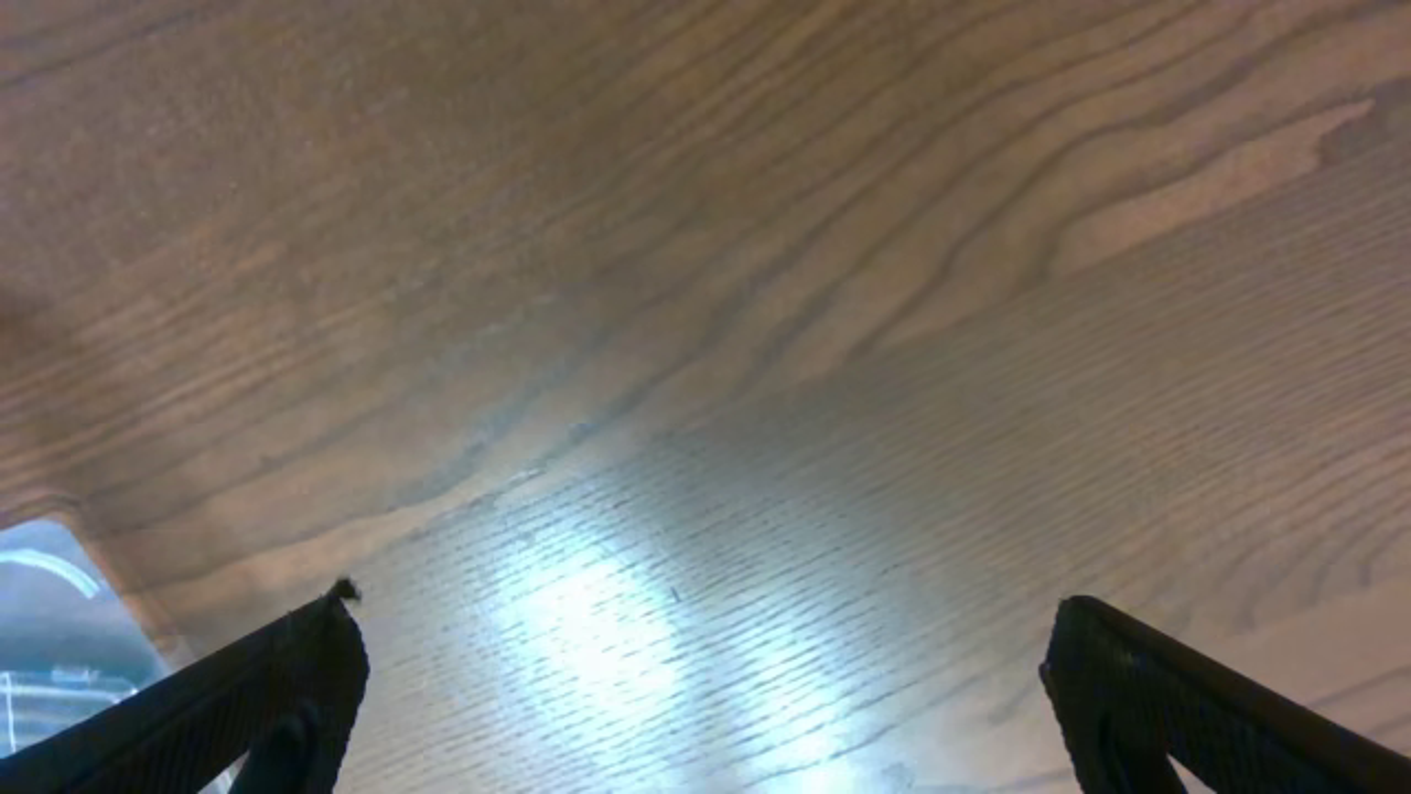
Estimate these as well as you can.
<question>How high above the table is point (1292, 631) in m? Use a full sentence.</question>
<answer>Relative to the table, the height of point (1292, 631) is 0.000 m.</answer>
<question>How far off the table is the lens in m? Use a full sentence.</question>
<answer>The lens's height over the table is 0.257 m.</answer>
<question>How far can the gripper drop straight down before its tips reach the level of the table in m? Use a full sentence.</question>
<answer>To bring its tips level with the table, the hand must descend 0.175 m.</answer>
